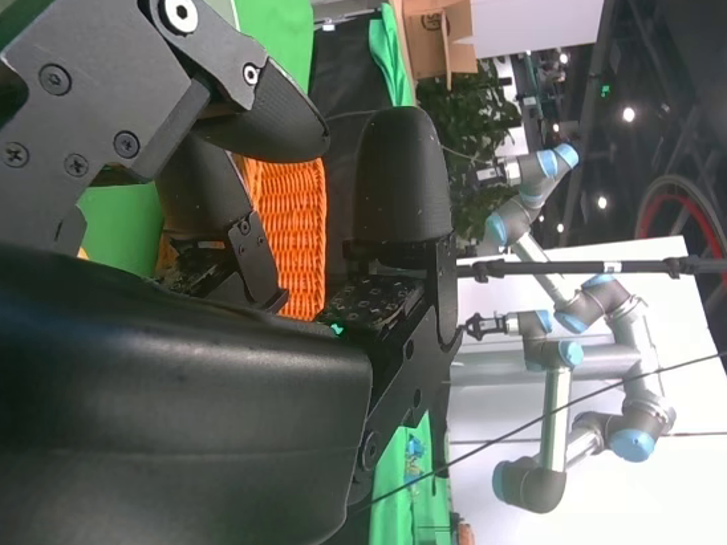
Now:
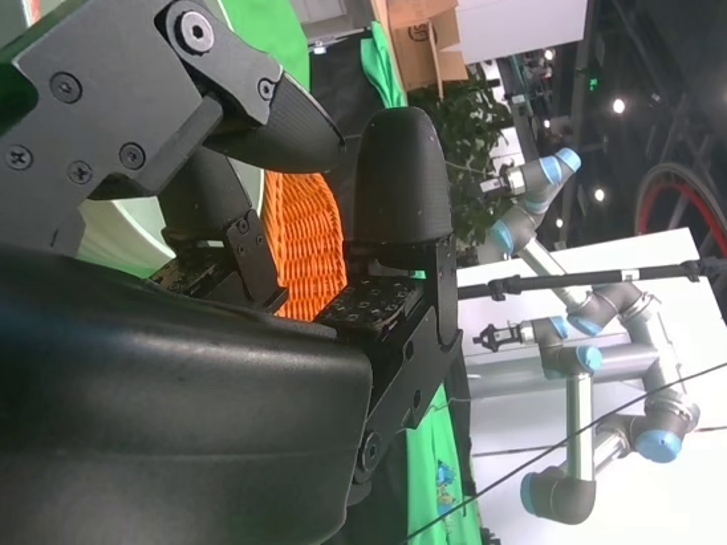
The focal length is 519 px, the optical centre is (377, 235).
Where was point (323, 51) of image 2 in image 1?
[331, 28]
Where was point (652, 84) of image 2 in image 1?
[663, 94]
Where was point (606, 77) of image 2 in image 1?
[619, 85]
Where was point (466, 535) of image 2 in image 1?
[433, 511]
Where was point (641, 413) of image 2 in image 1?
[618, 412]
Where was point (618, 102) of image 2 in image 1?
[629, 111]
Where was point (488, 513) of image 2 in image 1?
[459, 499]
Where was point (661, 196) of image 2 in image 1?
[663, 208]
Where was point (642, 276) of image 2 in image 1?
[624, 269]
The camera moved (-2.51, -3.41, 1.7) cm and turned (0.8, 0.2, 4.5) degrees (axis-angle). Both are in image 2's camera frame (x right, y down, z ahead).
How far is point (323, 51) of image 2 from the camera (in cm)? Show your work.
In image 1: (331, 28)
Lens distortion: small
Without the rotation = (331, 28) rotated by (-0.8, -0.2, -4.5) degrees = (314, 41)
Shift in y = 41 - 51 = -10 px
Pixels from centre = 41 - 235 = -194 px
Depth = (focal length * move down - pixels from centre * move ahead) / shift = (519 * (-3.41) - (-194) * 1.7) / (-10) = (-1769.79 - (-329.8)) / (-10) = -1439.99 / (-10) = 144.0 cm
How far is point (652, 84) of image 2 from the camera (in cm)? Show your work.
In image 1: (663, 94)
Lens distortion: small
Without the rotation = (663, 94) rotated by (-0.8, -0.2, -4.5) degrees = (648, 80)
Shift in x = 648 - 652 = -4 px, too small to triangulate
Estimated depth ≈ 541.9 cm
